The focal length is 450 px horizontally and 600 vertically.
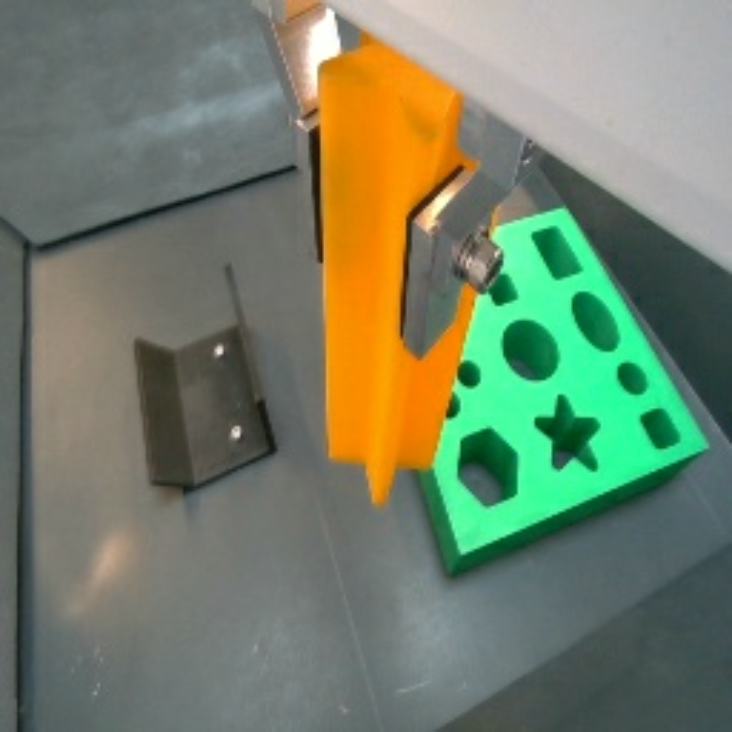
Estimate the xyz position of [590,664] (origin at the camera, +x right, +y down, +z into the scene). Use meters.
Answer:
(0.172, 0.166, 0.326)

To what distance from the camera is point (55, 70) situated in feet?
1.650

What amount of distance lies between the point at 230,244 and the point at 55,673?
350mm

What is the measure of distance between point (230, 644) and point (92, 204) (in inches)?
16.34

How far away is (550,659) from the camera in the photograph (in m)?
0.345

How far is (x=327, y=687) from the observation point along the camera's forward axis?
0.338 meters

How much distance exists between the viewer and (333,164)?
0.136 meters

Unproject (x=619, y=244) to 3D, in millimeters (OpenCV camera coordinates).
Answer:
(295, -103, 500)

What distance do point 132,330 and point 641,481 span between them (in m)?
0.501

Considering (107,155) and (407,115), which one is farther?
(107,155)

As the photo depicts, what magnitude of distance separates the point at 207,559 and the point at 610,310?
408 mm

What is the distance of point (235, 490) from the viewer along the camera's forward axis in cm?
40.2

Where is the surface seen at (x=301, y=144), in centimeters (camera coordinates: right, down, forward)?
(-1.8, -5.2, 14.0)

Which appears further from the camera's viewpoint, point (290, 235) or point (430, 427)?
point (290, 235)

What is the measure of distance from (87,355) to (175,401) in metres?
0.118

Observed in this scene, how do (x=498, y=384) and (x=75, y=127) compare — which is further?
(x=75, y=127)

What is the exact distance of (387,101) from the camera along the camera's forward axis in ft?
0.398

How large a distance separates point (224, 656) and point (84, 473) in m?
0.187

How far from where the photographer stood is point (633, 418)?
379mm

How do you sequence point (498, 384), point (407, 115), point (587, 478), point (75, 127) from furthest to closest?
point (75, 127), point (498, 384), point (587, 478), point (407, 115)

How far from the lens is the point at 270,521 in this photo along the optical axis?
0.391 m

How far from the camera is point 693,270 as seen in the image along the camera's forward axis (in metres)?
0.430

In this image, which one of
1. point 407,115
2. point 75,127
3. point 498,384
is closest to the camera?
point 407,115
